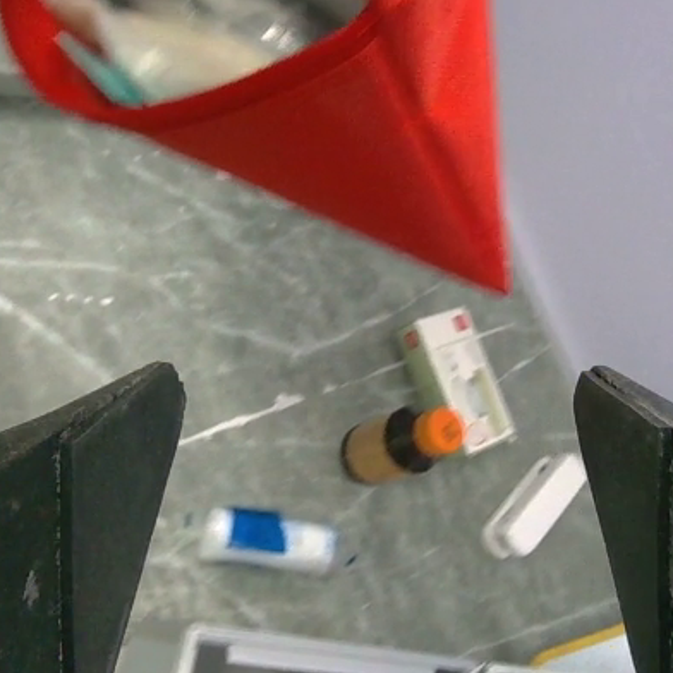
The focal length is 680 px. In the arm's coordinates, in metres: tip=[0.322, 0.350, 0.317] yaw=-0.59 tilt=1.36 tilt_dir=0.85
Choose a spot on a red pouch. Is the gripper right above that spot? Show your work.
Red pouch: at (368, 129)
Going straight down, the gripper lands at: (103, 517)
Error right in the image ~ -0.015 m (measured in the arm's xy plane; from this camera angle, the point appears right of the landing spot)
Error up in the image ~ 0.051 m
Image right, in the arm's axes = (cos(yaw), sin(yaw)) = (cos(-0.59), sin(-0.59)) = (0.831, -0.556)
Image up, in the arm's axes = (-sin(yaw), cos(yaw)) = (0.556, 0.831)
Move = error right * image right + error up * image up = -0.015 * (0.831, -0.556) + 0.051 * (0.556, 0.831) = (0.016, 0.051) m
Target = tip + move = (0.322, 0.350) + (0.016, 0.051) = (0.338, 0.401) m
Length of the move = sqrt(0.016**2 + 0.051**2) = 0.053 m
Lined up (within 0.02 m)? 0.053 >= 0.02, so no
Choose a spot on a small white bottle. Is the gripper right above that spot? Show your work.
Small white bottle: at (239, 534)
Going straight down, the gripper lands at: (103, 517)
Error right in the image ~ 0.072 m
Error up in the image ~ -0.007 m
Image right, in the arm's axes = (cos(yaw), sin(yaw)) = (cos(-0.59), sin(-0.59)) = (0.831, -0.556)
Image up, in the arm's axes = (-sin(yaw), cos(yaw)) = (0.556, 0.831)
Move = error right * image right + error up * image up = 0.072 * (0.831, -0.556) + (-0.007) * (0.556, 0.831) = (0.056, -0.046) m
Target = tip + move = (0.322, 0.350) + (0.056, -0.046) = (0.378, 0.304) m
Length of the move = sqrt(0.056**2 + (-0.046)**2) = 0.072 m
Lined up (within 0.02 m)? 0.072 >= 0.02, so no
